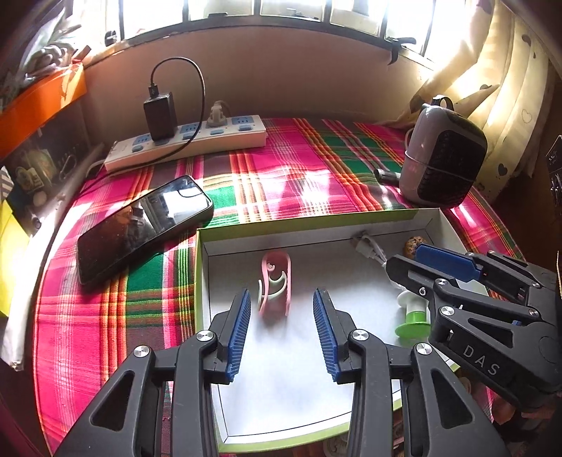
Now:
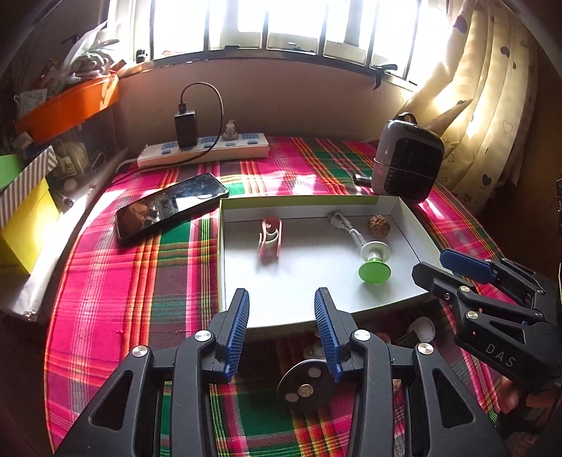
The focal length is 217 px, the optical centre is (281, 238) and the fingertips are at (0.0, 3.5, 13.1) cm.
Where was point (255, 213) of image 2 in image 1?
[251, 242]
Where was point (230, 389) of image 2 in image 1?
out of view
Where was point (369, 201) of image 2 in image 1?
[404, 217]
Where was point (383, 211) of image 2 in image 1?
[417, 225]
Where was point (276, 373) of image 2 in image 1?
out of view
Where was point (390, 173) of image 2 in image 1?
[426, 173]
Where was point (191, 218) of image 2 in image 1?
[164, 248]
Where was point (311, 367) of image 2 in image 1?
out of view
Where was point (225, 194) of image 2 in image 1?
[209, 208]
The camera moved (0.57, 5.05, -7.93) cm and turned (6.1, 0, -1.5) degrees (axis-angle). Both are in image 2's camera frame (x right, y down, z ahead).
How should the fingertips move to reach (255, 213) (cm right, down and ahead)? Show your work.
Match in image 1: (251, 242)
Lens distortion: small
Without the rotation = (251, 242) rotated by (-6.1, 0, 1.5) degrees = (250, 264)
Disparity in y = 264 − 213 = 51 px
Pixels from centre = 264 − 238 = 26 px
Depth = (focal length × move down − pixels from centre × move ahead) / disparity = (217 × 5.05 − 26 × (-7.93)) / 51 = (1095.85 − (-206.18)) / 51 = 1302.03 / 51 = 25.5 cm
Right of the camera = (x − centre x) × depth / focal length = (255 − 281) × 25.5 / 217 = -3.1 cm
Down from the camera = (y − centre y) × depth / focal length = (213 − 238) × 25.5 / 217 = -2.9 cm
From the fingertips = (right, down, depth) − fingertips = (-3.1, -2.9, 25.5) − (0.0, 3.5, 13.1) = (-3.1, -6.4, 12.4) cm
Would the fingertips close on that exact spot? no
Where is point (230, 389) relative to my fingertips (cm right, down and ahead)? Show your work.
Match in image 1: out of view, so can't triangulate
Depth by eye ≈ 13.4 cm
Right of the camera ≈ -3.9 cm
Down from the camera ≈ 11.5 cm
From the fingertips = (right, down, depth) − fingertips = (-3.9, 11.5, 13.4) − (0.0, 3.5, 13.1) = (-3.9, 8.0, 0.3) cm
Would the fingertips close on that exact spot? no
